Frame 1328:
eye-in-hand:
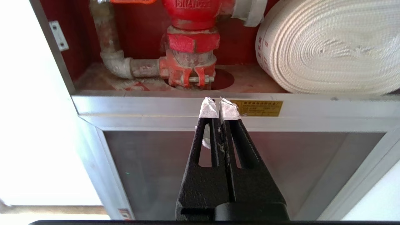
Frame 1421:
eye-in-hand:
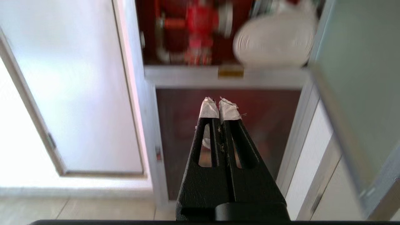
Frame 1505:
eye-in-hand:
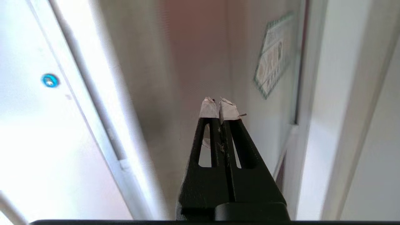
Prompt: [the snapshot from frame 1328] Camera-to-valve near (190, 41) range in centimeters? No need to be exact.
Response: roughly 33 centimetres

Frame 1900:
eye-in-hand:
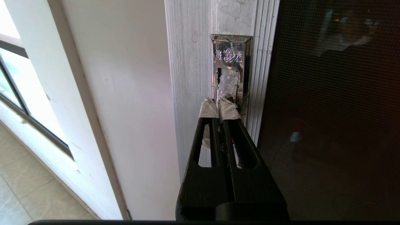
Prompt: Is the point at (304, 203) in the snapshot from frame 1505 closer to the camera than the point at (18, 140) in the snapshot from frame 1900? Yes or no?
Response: yes

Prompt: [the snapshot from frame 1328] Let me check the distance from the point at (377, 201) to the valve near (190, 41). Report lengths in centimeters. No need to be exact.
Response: roughly 60 centimetres

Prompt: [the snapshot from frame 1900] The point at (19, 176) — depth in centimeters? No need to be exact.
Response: roughly 180 centimetres

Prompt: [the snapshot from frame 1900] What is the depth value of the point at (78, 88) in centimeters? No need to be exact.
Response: roughly 69 centimetres

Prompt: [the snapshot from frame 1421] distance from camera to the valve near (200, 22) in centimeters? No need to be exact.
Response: roughly 69 centimetres

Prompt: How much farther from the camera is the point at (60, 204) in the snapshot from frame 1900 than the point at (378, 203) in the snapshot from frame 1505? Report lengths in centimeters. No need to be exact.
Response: 107 centimetres

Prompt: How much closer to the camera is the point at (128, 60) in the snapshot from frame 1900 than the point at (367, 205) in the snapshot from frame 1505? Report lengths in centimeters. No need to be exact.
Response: 9 centimetres

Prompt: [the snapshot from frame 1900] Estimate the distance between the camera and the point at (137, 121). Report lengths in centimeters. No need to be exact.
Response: roughly 58 centimetres

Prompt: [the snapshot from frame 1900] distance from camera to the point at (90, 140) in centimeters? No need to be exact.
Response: roughly 84 centimetres

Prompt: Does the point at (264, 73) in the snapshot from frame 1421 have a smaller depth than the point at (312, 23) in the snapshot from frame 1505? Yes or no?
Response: no

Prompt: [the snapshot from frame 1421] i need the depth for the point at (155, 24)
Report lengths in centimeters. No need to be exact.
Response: roughly 73 centimetres

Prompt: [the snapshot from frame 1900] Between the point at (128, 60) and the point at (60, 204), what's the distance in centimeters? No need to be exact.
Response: roughly 173 centimetres

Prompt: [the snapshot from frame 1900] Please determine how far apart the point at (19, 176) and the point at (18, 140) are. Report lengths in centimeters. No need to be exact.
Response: roughly 53 centimetres

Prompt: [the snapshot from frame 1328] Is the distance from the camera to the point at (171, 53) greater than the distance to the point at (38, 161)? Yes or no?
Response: no

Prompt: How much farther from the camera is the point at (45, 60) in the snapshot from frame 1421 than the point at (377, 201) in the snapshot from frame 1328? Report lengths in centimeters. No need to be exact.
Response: 44 centimetres

